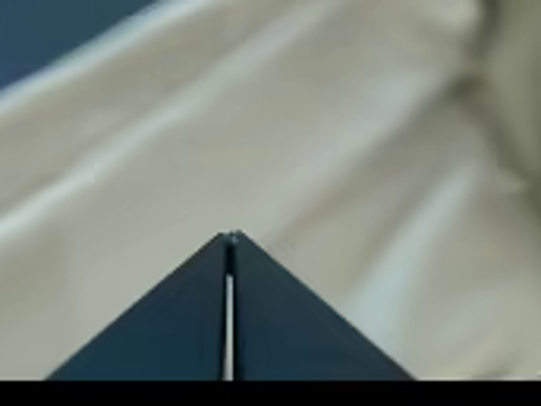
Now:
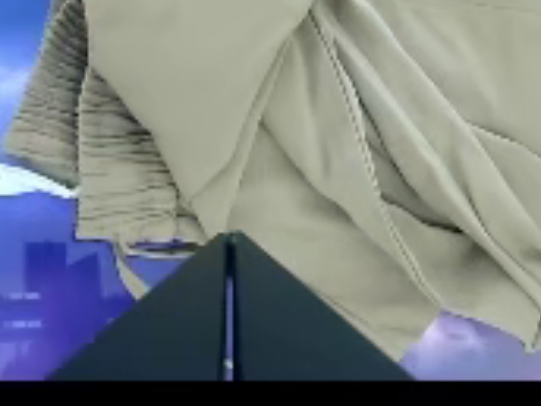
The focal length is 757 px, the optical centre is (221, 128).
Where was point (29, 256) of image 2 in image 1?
out of view
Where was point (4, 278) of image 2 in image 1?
out of view
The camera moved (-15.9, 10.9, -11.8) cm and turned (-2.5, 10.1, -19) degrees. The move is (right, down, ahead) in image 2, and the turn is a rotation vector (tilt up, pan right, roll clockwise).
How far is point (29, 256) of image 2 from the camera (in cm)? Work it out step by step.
Match in image 1: out of view, so can't triangulate
Estimated depth ≈ 39.8 cm
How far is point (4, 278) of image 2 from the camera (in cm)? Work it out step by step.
Match in image 1: out of view, so can't triangulate
Estimated depth ≈ 39.4 cm
